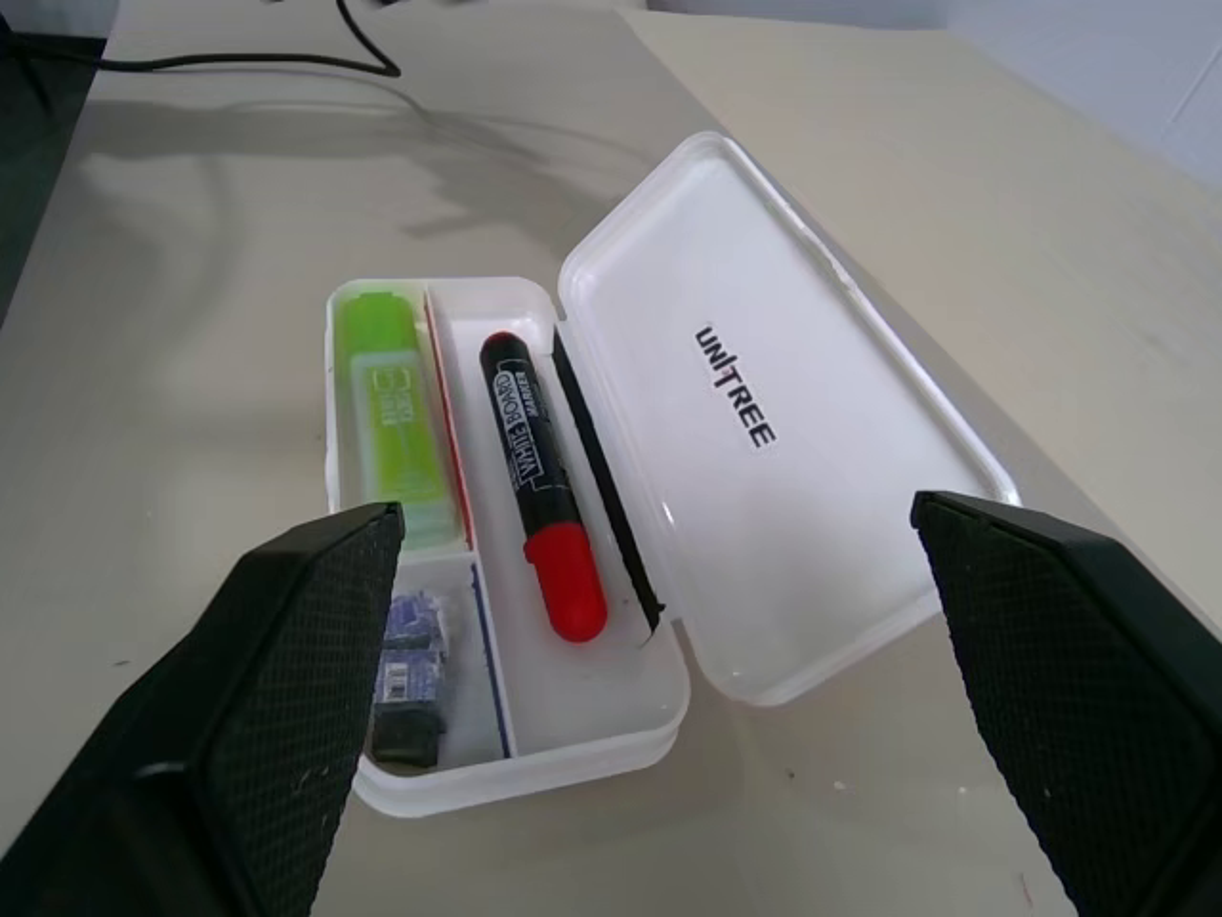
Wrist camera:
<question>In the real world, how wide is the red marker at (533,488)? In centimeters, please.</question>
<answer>Something like 1.6cm.</answer>
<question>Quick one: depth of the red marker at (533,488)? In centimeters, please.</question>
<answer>Close to 23.8cm.</answer>
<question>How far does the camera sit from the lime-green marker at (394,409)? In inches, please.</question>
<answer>Close to 9.6in.</answer>
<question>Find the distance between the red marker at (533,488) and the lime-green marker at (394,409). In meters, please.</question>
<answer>About 0.052m, straight-line.</answer>
